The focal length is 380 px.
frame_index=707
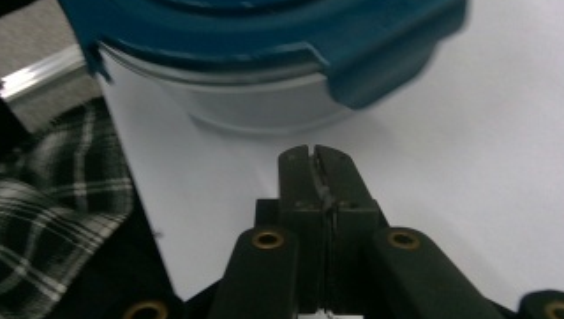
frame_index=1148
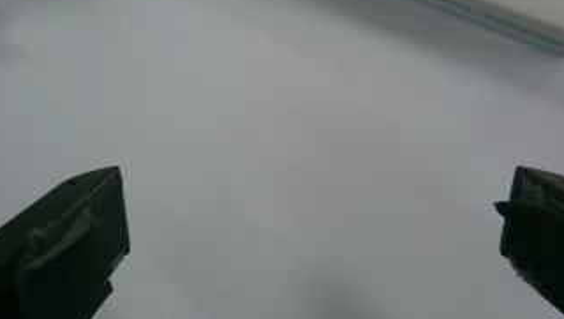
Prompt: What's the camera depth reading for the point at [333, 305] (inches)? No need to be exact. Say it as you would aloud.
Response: Six inches

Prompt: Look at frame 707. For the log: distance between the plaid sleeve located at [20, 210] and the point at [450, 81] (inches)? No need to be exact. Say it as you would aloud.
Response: Eleven inches

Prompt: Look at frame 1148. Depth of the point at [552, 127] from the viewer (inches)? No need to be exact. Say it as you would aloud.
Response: Eight inches

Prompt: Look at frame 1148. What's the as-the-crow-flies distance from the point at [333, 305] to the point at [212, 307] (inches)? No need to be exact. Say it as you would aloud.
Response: Two inches

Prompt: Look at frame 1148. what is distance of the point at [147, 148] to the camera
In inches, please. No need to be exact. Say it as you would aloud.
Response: Eight inches

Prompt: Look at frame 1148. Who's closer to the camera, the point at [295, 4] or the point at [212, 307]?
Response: The point at [212, 307]

